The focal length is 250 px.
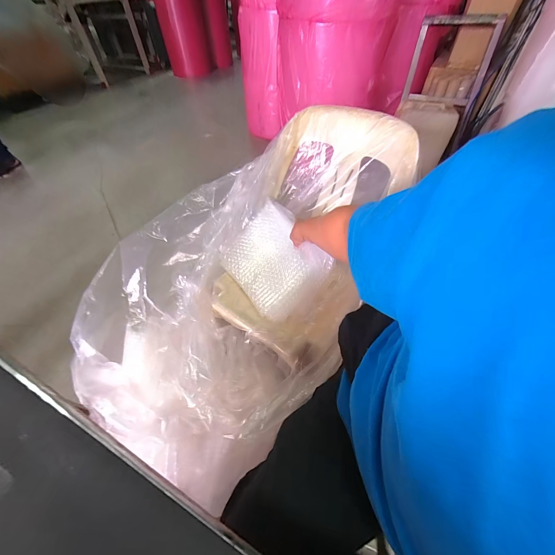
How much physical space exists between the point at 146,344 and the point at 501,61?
2.599 metres

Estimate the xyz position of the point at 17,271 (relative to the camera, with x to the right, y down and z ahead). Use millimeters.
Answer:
(-1344, -31, 1302)

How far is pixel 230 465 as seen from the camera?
637 millimetres

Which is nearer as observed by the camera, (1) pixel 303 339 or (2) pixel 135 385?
(1) pixel 303 339

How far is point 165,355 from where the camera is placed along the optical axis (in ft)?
2.529

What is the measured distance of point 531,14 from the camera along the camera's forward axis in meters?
1.231

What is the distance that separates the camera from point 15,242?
4.383ft

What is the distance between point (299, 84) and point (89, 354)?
1.766 meters

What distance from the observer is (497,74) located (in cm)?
150.2

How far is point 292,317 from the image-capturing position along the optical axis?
64.1cm

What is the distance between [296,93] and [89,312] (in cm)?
170.2

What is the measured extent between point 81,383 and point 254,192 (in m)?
0.709

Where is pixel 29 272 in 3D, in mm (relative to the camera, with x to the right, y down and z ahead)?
(-1281, -25, 1299)

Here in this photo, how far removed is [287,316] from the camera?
2.092 ft

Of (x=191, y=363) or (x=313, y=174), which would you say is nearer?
(x=191, y=363)

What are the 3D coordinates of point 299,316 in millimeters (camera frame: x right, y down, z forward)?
(56, 100, 644)

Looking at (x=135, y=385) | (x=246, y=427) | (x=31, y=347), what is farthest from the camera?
(x=31, y=347)

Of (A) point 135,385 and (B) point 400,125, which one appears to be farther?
(A) point 135,385

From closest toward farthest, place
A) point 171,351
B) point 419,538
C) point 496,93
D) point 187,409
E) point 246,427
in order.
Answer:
point 419,538 → point 246,427 → point 187,409 → point 171,351 → point 496,93

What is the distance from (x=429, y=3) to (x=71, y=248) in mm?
2754

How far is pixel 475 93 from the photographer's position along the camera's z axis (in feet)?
5.101

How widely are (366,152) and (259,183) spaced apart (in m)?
0.306

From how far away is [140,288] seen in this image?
764 mm
